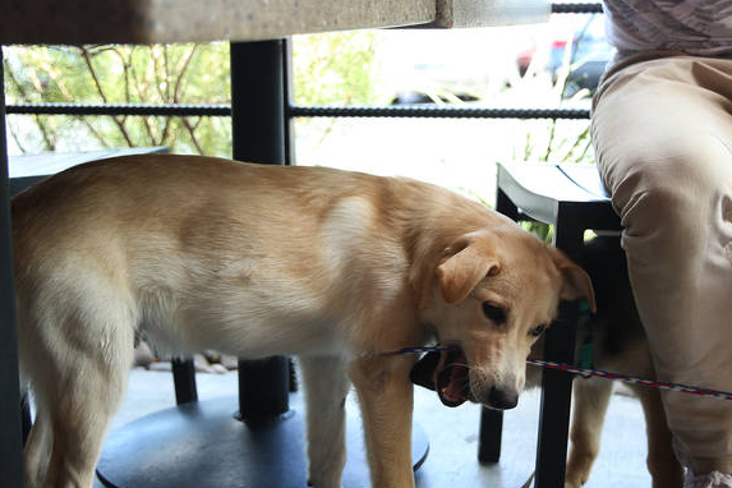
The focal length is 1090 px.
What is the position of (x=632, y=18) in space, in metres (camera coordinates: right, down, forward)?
(0.50, -0.42, 1.99)

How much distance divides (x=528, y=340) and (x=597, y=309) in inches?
9.4

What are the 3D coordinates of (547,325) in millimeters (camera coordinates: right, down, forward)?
(286, 128, 1720)

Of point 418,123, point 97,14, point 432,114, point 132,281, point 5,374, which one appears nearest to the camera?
point 97,14

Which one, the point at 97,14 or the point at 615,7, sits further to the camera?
the point at 615,7

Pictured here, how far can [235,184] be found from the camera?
1.65 m

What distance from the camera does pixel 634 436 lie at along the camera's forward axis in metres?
2.39

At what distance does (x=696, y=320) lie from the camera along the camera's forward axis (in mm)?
1620

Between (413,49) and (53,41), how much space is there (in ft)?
15.8

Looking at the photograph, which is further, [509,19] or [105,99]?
[105,99]

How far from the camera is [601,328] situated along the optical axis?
1.89 meters

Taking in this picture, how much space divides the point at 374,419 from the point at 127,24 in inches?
42.1

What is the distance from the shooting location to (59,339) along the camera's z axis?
1.48 metres

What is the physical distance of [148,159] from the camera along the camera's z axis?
165 centimetres

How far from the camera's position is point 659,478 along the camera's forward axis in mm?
1897

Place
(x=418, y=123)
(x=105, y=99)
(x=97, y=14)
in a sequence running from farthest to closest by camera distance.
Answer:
1. (x=418, y=123)
2. (x=105, y=99)
3. (x=97, y=14)

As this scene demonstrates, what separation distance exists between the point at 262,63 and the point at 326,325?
0.67 meters

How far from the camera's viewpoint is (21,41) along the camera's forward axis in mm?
790

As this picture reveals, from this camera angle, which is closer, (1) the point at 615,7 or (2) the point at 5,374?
(2) the point at 5,374

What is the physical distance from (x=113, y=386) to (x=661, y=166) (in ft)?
2.72

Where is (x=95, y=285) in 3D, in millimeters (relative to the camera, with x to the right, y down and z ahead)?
(-355, 53, 1492)

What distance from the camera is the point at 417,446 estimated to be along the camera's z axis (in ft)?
7.33

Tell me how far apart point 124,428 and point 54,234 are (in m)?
0.93
